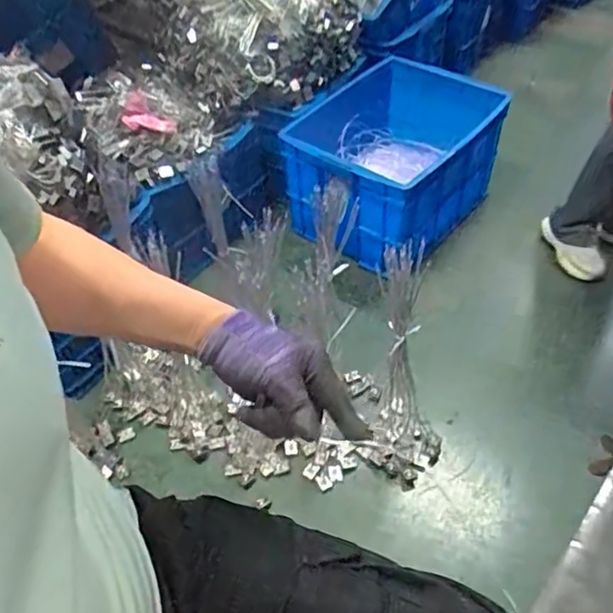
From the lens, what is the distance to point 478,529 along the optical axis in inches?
46.23

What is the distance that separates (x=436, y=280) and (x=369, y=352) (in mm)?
331

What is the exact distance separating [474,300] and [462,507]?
68.5 cm

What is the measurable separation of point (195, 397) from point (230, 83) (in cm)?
82.4

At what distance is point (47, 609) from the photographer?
24.0 centimetres

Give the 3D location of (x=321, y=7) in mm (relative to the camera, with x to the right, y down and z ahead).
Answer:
(41, -786, 1608)

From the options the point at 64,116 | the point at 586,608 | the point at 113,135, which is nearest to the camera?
the point at 586,608

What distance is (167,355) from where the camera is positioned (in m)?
1.421

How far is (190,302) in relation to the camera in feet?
1.598

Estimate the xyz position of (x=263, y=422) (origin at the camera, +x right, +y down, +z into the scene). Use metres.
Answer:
(-0.035, 0.098, 0.497)

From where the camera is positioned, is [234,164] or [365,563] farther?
[234,164]

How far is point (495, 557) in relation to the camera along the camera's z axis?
3.727 feet

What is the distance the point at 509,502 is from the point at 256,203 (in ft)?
3.249

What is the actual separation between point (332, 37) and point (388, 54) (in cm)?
17.8

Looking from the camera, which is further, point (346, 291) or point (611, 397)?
point (346, 291)

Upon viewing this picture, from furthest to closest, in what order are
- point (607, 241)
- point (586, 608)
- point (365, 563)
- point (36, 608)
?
point (607, 241)
point (365, 563)
point (586, 608)
point (36, 608)

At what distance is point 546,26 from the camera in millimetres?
2342

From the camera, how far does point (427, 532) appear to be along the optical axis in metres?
1.187

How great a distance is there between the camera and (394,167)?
1.776 metres

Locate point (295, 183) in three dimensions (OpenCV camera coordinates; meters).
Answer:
(-0.029, -0.328, 1.616)

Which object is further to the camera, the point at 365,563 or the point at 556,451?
the point at 556,451

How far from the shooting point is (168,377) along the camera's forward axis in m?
1.388

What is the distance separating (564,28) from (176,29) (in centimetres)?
150.6
